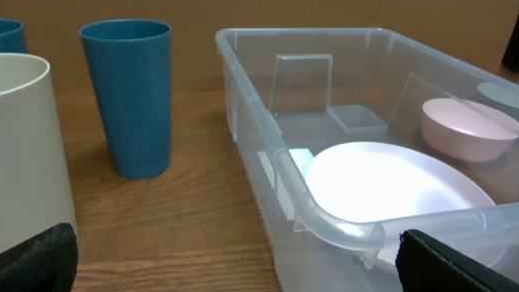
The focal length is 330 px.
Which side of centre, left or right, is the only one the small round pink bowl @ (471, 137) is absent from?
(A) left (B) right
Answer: A
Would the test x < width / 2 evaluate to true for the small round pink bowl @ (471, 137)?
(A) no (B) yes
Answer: A
